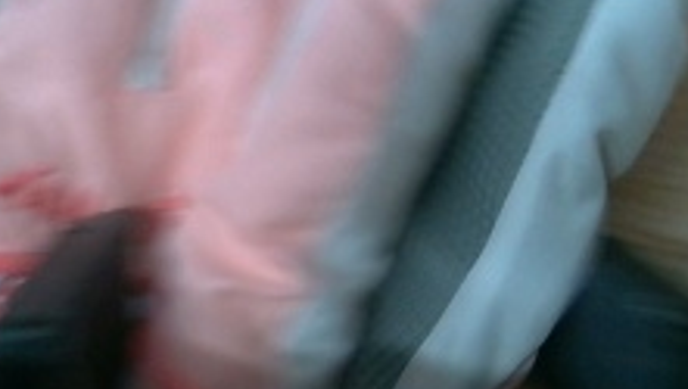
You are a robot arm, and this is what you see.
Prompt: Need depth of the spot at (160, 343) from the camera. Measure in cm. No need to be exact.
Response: About 8 centimeters.

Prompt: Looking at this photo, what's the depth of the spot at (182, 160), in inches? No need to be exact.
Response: About 3 inches.

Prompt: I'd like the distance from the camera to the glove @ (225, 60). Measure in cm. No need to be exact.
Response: About 8 centimeters.

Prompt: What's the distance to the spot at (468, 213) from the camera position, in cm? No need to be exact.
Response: About 8 centimeters.

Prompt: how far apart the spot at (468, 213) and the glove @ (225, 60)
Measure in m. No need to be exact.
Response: About 0.03 meters.

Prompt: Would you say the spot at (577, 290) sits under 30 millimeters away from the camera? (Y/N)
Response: N.

